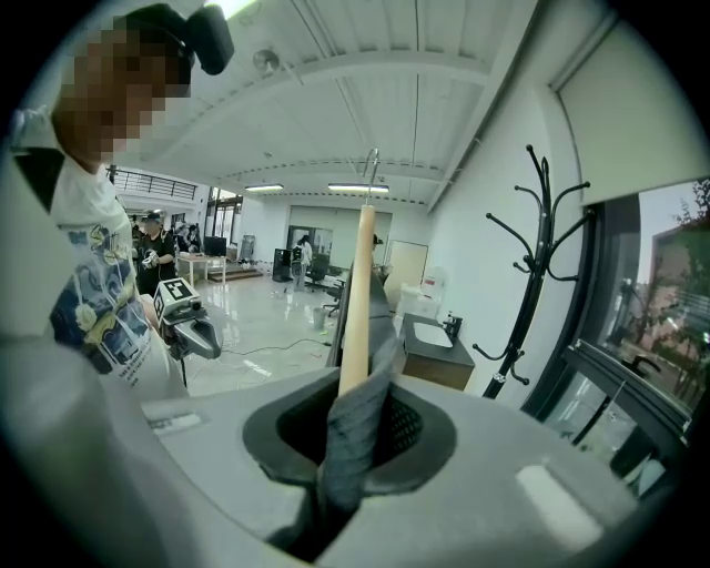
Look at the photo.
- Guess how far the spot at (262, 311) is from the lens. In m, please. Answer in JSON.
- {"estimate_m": 2.780}
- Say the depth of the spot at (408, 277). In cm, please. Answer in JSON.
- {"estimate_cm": 408.1}
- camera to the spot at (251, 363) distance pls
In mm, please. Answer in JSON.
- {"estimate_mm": 1527}
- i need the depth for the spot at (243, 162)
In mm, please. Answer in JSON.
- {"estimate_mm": 2709}
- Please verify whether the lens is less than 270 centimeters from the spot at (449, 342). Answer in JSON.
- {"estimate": true}
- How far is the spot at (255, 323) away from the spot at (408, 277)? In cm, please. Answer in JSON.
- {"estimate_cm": 344.3}
